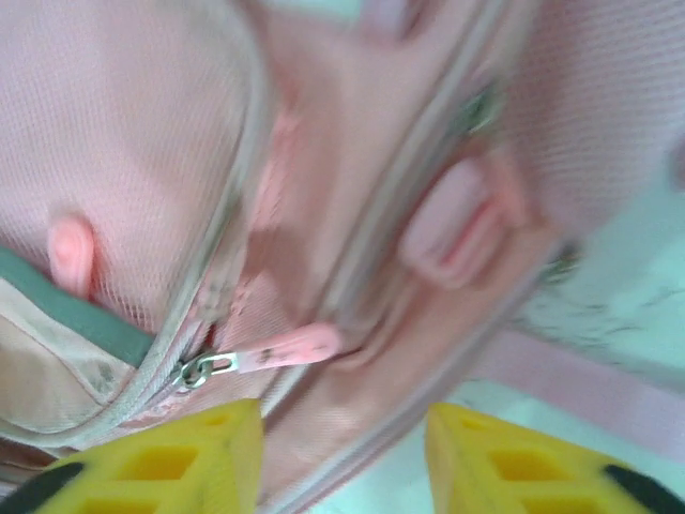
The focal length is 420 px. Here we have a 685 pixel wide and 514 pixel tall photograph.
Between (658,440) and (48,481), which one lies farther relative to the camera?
(658,440)

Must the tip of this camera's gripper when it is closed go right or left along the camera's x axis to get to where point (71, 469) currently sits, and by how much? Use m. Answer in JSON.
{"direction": "left", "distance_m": 0.041}

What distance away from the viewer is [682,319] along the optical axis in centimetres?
17.6

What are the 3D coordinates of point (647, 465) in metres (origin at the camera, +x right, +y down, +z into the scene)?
(0.127, 0.085, 0.174)

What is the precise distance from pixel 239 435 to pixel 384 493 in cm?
15.3

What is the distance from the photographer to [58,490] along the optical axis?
0.06 metres

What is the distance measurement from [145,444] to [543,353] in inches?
6.75

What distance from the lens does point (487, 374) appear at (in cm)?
19.5

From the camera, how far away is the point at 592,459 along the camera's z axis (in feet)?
0.22

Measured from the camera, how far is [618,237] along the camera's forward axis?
186 mm

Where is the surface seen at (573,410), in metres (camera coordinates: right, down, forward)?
(0.101, 0.066, 0.183)

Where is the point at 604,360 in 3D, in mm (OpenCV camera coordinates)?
(114, 43, 182)

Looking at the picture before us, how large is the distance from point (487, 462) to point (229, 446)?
0.04 m

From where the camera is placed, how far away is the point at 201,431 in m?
0.08

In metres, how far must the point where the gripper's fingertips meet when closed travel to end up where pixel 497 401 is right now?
0.12

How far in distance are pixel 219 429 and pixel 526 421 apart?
15.9cm

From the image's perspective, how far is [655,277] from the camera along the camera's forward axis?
0.591 feet

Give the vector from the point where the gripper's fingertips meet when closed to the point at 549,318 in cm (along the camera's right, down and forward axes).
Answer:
(9.3, -1.0, 9.6)

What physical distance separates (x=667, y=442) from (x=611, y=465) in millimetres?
149

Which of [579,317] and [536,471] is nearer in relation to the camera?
[536,471]

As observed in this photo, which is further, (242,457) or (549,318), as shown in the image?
(549,318)

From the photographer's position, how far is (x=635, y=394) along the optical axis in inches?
6.99

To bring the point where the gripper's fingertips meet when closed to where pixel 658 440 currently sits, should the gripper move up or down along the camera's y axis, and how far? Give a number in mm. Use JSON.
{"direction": "down", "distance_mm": 39}

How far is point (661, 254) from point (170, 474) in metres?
0.20

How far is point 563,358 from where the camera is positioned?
18.6 cm
